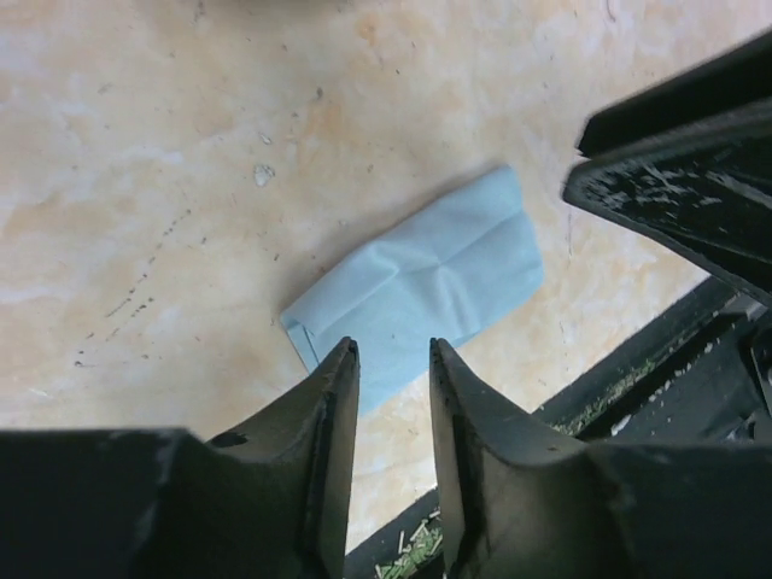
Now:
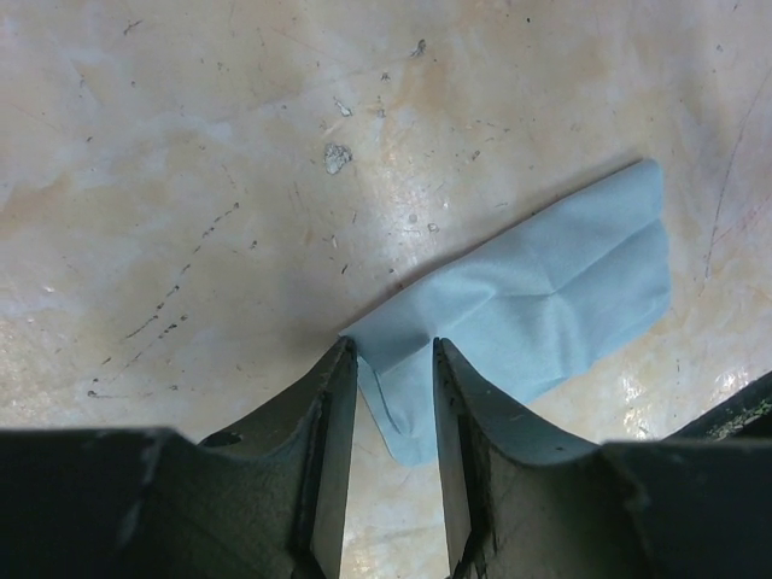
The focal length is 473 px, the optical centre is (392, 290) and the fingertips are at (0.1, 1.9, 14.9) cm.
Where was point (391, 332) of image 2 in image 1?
[321, 304]
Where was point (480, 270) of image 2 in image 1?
[384, 253]
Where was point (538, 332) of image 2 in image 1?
[436, 299]
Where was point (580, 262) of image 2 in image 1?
[461, 241]
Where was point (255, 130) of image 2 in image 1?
[199, 157]
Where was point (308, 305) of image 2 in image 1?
[250, 287]
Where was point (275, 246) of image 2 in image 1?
[220, 242]
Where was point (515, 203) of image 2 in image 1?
[405, 201]
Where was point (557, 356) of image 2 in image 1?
[455, 318]
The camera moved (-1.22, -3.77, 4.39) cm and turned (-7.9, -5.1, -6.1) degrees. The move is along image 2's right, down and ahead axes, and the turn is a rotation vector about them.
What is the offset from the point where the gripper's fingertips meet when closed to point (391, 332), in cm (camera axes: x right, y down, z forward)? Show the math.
In image 1: (321, 304)
Lens distortion: small
Corrected for the turn = (321, 304) rotated by (7.9, 5.1, 6.1) degrees = (366, 233)
Disparity in y = 233 - 332 = -99 px
Pixels from centre = 233 - 290 = -57 px
Depth = (focal length * move down - pixels from centre * move ahead) / disparity = (473 * (-3.77) - (-57) * 4.39) / (-99) = (-1783.21 - (-250.23)) / (-99) = -1532.98 / (-99) = 15.5 cm
Right of the camera = (x - centre x) * depth / focal length = (391 - 392) * 15.5 / 473 = 0.0 cm
Down from the camera = (y - centre y) * depth / focal length = (332 - 290) * 15.5 / 473 = 1.4 cm
Offset = (right, down, depth) - fingertips = (0.0, 1.4, 15.5) - (0.1, 1.9, 14.9) = (-0.1, -0.5, 0.6) cm
Between the fingers? maybe
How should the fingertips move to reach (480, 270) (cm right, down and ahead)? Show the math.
In image 1: (384, 253)
Lens distortion: small
Corrected for the turn = (384, 253) rotated by (7.9, 5.1, 6.1) degrees = (434, 188)
Disparity in y = 188 - 270 = -82 px
Pixels from centre = 188 - 290 = -102 px
Depth = (focal length * move down - pixels from centre * move ahead) / disparity = (473 * (-3.77) - (-102) * 4.39) / (-82) = (-1783.21 - (-447.78)) / (-82) = -1335.43 / (-82) = 16.3 cm
Right of the camera = (x - centre x) * depth / focal length = (480 - 392) * 16.3 / 473 = 3.0 cm
Down from the camera = (y - centre y) * depth / focal length = (270 - 290) * 16.3 / 473 = -0.7 cm
Offset = (right, down, depth) - fingertips = (3.0, -0.7, 16.3) - (0.1, 1.9, 14.9) = (2.9, -2.6, 1.4) cm
Between the fingers? no
